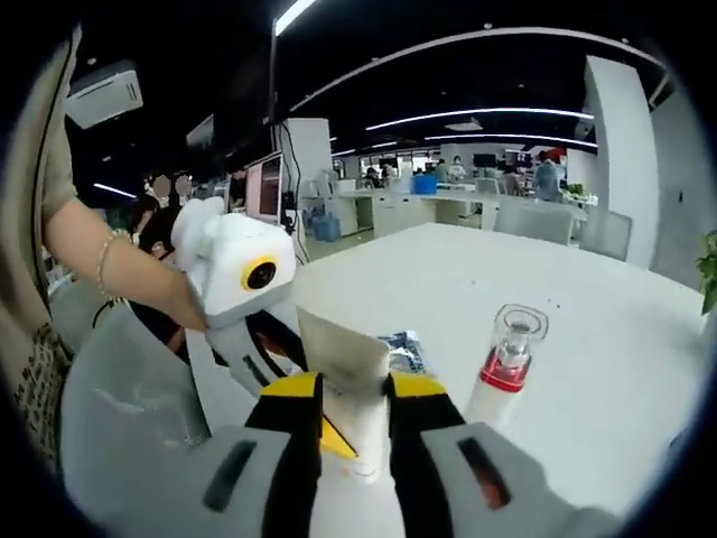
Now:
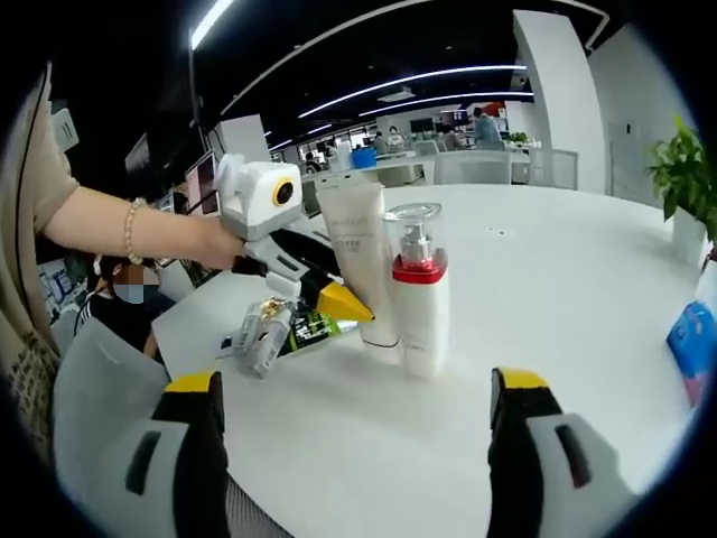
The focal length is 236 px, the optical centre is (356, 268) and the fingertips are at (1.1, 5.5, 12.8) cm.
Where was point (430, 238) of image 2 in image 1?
[530, 351]
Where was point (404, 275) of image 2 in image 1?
[494, 380]
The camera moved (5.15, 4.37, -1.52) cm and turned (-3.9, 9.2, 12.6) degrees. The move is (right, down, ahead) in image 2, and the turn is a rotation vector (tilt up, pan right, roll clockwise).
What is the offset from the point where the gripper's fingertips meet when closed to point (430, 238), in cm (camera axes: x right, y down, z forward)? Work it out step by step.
In image 1: (530, 351)
Lens distortion: too large to triangulate
Estimated depth: about 15.7 cm
Right of the camera: about 5.2 cm
Down from the camera: about -2.1 cm
Offset = (right, down, depth) - fingertips = (5.2, -2.1, 15.7) - (1.1, 5.5, 12.8) = (4.1, -7.6, 2.9) cm
Between the fingers? no
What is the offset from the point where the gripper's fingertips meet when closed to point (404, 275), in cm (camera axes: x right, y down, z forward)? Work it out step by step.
In image 1: (494, 380)
Lens distortion: too large to triangulate
Estimated depth: about 16.4 cm
Right of the camera = (x - centre x) * depth / focal length = (404 - 356) * 16.4 / 236 = 3.3 cm
Down from the camera = (y - centre y) * depth / focal length = (275 - 268) * 16.4 / 236 = 0.5 cm
Offset = (right, down, depth) - fingertips = (3.3, 0.5, 16.4) - (1.1, 5.5, 12.8) = (2.2, -5.0, 3.6) cm
Between the fingers? no
